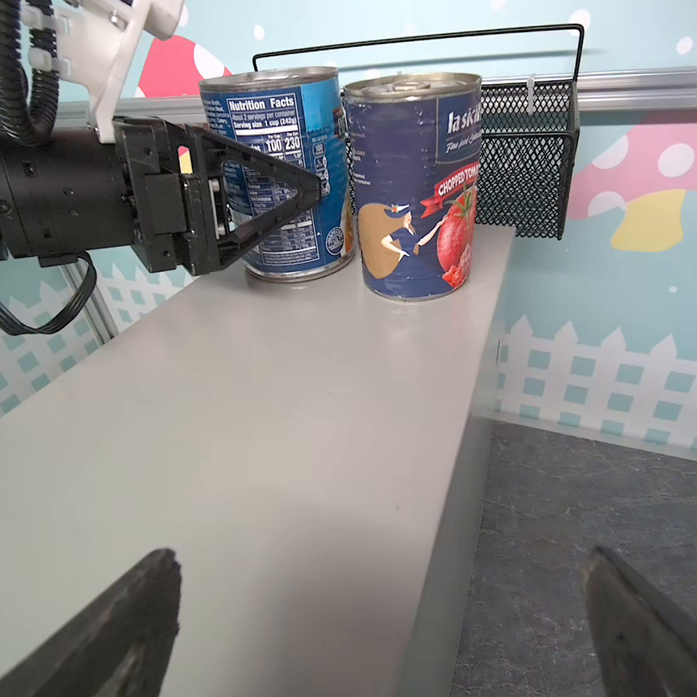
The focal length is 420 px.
Relative to where the gripper currently aims, the dark blue can at (414, 117) lies 19mm to the right and 86mm up.
Depth-wise, along the approach, the dark blue can at (414, 117) lies in front of the fingers by 163mm.
